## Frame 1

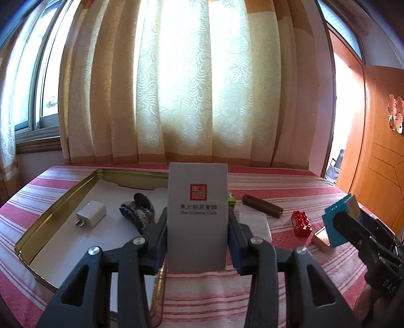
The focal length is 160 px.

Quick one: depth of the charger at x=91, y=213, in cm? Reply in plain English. Seen from the camera, the charger at x=91, y=213 lies at a depth of 20.2 cm.
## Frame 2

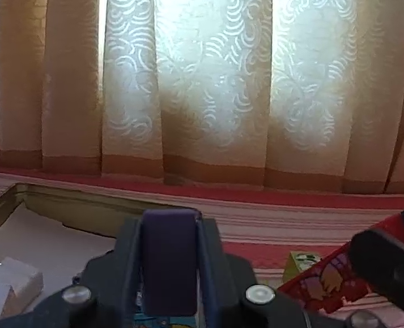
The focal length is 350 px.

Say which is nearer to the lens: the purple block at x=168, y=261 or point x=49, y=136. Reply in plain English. From the camera's viewpoint, the closer of the purple block at x=168, y=261 and point x=49, y=136 is the purple block at x=168, y=261.
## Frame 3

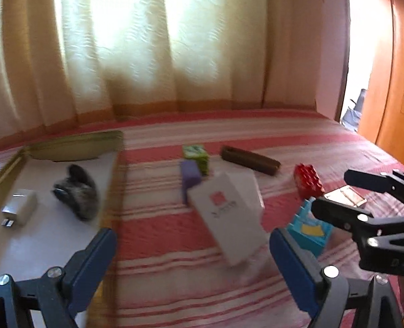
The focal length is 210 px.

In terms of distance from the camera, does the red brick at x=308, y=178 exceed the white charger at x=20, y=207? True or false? true
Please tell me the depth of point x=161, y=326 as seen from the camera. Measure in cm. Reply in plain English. Seen from the camera, point x=161, y=326 lies at a depth of 11.3 cm.
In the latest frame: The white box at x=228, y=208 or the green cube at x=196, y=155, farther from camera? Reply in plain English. Looking at the white box at x=228, y=208 and the green cube at x=196, y=155, the one further back is the green cube.
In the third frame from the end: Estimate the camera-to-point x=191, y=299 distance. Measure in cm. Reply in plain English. The distance between the lens and point x=191, y=299 is 12.9 cm.
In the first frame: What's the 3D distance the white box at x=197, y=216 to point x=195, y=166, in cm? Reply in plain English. The white box at x=197, y=216 and point x=195, y=166 sit about 3.3 cm from each other.
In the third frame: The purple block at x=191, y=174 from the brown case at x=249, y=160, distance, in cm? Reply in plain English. The actual distance between the purple block at x=191, y=174 and the brown case at x=249, y=160 is close to 11.9 cm.
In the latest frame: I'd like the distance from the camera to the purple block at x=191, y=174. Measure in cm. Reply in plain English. The depth of the purple block at x=191, y=174 is 22.1 cm.
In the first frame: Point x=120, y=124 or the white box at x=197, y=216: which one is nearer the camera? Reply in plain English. Of point x=120, y=124 and the white box at x=197, y=216, the one in front from the camera's view is the white box at x=197, y=216.
